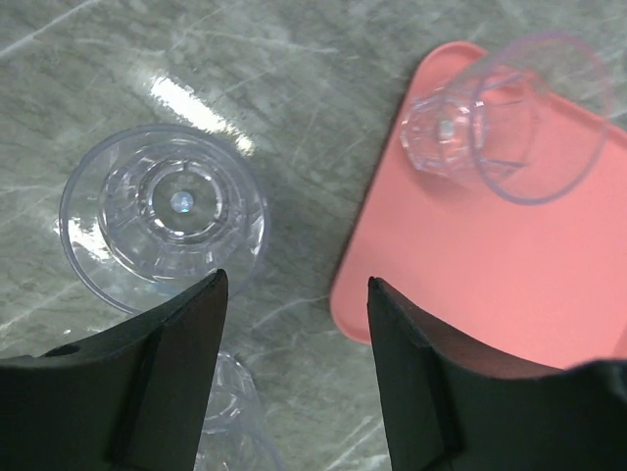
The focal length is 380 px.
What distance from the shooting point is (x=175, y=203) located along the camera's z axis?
24.3cm

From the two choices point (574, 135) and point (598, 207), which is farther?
point (598, 207)

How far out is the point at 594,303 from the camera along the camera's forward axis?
347 mm

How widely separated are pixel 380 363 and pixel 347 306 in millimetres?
162

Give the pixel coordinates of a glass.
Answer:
(162, 210)

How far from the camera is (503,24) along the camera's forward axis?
27.0cm

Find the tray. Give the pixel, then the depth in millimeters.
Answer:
[490,265], 310 millimeters

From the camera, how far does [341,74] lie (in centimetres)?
25.0

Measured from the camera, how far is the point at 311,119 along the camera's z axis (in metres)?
0.252

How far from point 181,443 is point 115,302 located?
17.3cm

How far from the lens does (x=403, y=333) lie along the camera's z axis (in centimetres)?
9.2

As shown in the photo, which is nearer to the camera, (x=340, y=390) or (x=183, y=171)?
(x=183, y=171)

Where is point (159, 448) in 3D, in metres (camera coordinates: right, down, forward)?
(-0.035, 0.048, 0.087)

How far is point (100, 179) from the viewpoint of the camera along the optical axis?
0.229 m

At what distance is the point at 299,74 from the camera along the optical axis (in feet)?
0.801

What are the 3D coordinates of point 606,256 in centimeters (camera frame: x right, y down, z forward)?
(26.3, 1.7, 33.8)

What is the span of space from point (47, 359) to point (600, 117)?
386 millimetres

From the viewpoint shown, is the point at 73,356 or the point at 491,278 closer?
the point at 73,356

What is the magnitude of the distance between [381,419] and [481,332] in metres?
0.112
